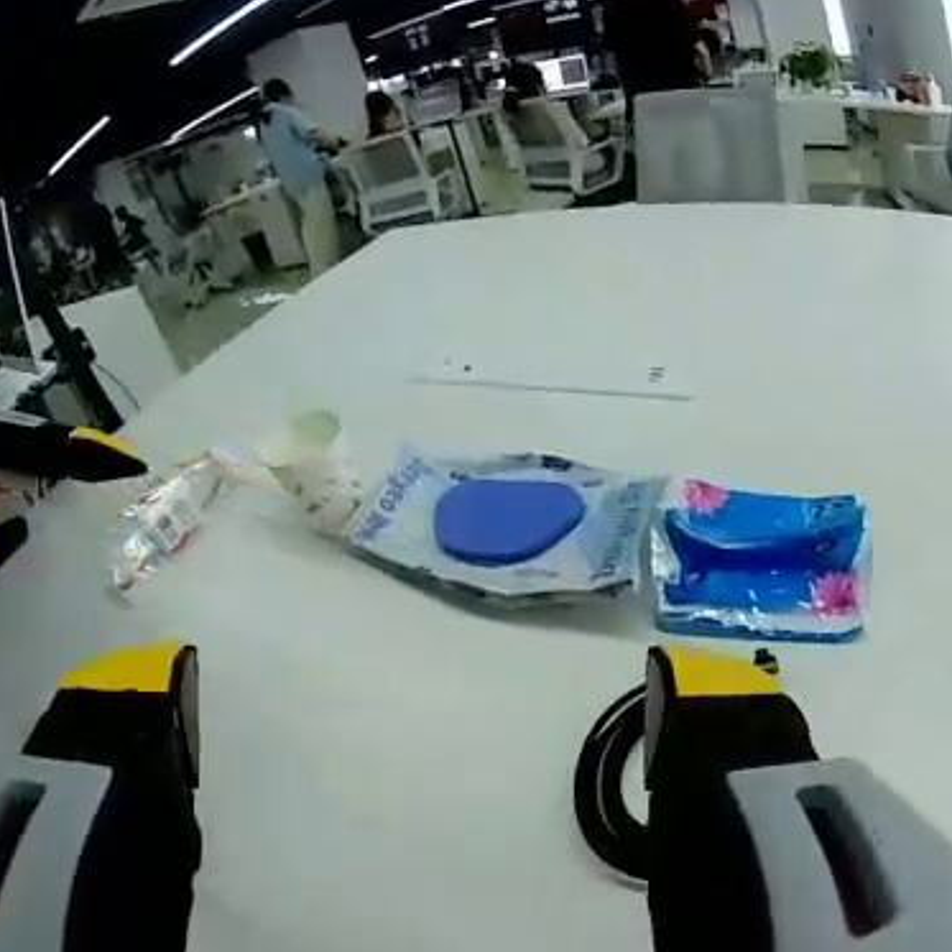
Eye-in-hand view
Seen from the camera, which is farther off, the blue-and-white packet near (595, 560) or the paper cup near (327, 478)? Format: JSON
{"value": "paper cup"}

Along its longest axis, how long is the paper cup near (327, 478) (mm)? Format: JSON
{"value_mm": 87}

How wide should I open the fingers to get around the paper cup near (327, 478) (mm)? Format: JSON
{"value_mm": 51}

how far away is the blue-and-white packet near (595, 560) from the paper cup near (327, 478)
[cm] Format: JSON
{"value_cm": 19.2}

